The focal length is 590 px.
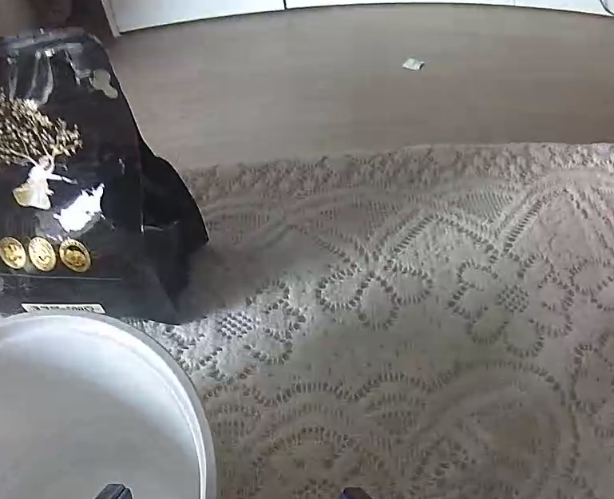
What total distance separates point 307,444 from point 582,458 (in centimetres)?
12.7

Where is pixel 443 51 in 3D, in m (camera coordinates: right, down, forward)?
(0.310, -0.449, 1.264)

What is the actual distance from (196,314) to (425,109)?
3.026 feet

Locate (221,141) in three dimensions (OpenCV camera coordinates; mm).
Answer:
(-156, -205, 1105)

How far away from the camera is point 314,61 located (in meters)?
1.267

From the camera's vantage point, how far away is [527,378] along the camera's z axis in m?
0.265

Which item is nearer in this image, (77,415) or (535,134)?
(77,415)

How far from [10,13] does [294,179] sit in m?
1.332

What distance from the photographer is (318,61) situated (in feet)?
4.149

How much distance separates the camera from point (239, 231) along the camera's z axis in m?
0.342

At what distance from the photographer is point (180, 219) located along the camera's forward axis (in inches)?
11.63

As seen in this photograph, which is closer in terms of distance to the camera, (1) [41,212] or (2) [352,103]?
(1) [41,212]

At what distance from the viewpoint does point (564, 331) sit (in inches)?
11.06

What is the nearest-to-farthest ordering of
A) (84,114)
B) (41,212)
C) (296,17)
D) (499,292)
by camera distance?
(84,114), (41,212), (499,292), (296,17)

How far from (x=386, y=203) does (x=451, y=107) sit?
2.798ft

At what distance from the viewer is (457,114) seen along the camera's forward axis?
111.4 centimetres

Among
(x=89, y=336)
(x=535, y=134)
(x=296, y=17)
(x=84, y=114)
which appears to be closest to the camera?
(x=89, y=336)

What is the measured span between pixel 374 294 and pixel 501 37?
1.205 m

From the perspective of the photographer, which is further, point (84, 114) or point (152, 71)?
point (152, 71)

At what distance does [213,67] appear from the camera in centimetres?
128.9

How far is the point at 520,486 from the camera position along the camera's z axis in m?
0.231

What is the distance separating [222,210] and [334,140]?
75.7 cm

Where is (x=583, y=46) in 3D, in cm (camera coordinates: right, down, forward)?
(67.1, -51.1, 127.9)
